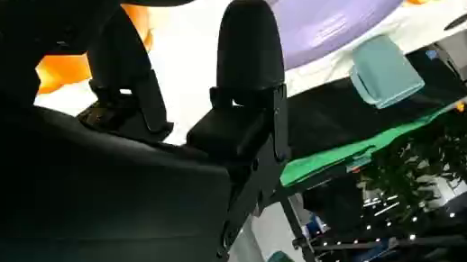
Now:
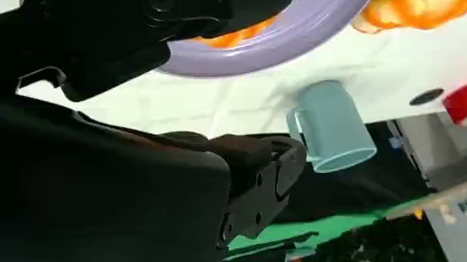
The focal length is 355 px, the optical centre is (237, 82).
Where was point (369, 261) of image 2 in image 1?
[418, 156]
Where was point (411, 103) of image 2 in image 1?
[445, 28]
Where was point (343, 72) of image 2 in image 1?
[388, 27]
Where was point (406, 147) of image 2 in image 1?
[442, 55]
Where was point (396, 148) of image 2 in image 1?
[432, 58]
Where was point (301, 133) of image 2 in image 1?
[362, 82]
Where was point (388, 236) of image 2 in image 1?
[433, 130]
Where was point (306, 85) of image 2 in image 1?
[359, 43]
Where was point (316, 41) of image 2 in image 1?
[372, 24]
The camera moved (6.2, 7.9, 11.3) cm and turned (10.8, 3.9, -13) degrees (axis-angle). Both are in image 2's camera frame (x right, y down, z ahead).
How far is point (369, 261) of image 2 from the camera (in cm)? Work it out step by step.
In image 1: (418, 156)
Lens distortion: small
With the camera's turn undone = (418, 156) rotated by (-10.8, -3.9, 13) degrees = (370, 264)
Parallax in y = 264 − 261 = 3 px, too small to triangulate
Estimated depth ≈ 388.0 cm
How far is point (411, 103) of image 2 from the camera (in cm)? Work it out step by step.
In image 1: (445, 28)
Lens distortion: small
With the camera's turn undone = (445, 28) rotated by (-10.8, -3.9, 13) degrees = (413, 139)
Parallax in y = 139 − 103 = 36 px
Pixels from centre = 139 − 82 = 57 px
Depth = (focal length × move down − pixels from centre × move ahead) ÷ parallax = (355 × 7.9 − 57 × 11.3) ÷ 36 = (2804.5 − 644.1) ÷ 36 = 2160.4 ÷ 36 = 60.0 cm
